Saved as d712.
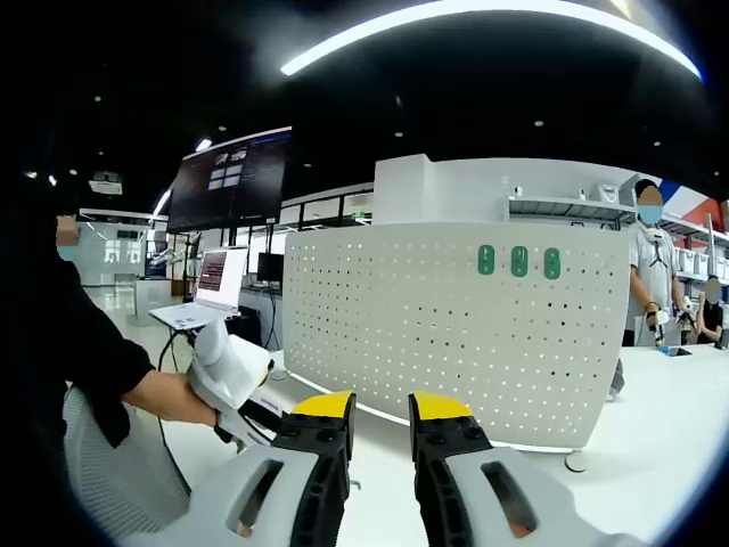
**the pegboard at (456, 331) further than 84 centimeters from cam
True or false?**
false

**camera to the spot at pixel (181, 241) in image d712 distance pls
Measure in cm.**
Its depth is about 319.9 centimeters.

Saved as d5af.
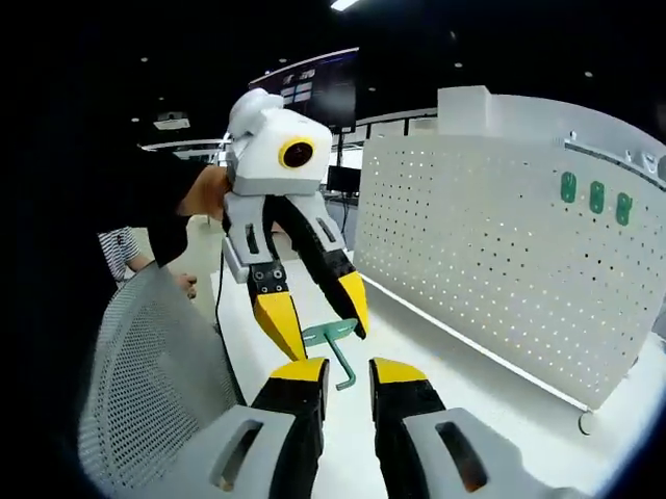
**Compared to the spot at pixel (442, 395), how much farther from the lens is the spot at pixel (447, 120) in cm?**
Estimated 203.2 centimeters.

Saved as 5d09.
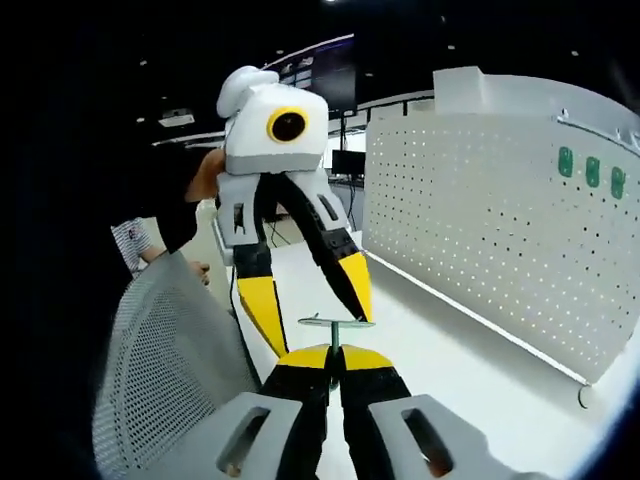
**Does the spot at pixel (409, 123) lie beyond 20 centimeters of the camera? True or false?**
true

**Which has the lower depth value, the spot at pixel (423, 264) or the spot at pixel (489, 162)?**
The spot at pixel (489, 162) is in front.

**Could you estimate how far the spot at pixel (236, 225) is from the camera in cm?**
12.6 centimeters, roughly.

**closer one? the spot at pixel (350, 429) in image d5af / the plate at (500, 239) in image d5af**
Closer: the spot at pixel (350, 429) in image d5af

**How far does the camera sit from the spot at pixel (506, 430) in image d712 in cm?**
Somewhere near 30.2 centimeters.

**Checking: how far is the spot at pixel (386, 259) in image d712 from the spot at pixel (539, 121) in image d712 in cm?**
263.9 centimeters

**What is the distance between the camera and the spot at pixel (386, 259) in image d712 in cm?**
Estimated at 42.4 centimeters.

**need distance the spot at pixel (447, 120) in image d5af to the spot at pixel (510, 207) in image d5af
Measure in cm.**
Best guess: 286.6 centimeters.

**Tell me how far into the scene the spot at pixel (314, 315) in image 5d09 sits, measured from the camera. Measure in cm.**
Its depth is about 35.6 centimeters.

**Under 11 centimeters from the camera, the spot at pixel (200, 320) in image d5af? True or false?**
false

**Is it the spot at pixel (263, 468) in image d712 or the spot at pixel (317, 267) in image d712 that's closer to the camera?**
The spot at pixel (263, 468) in image d712, by the look of it.

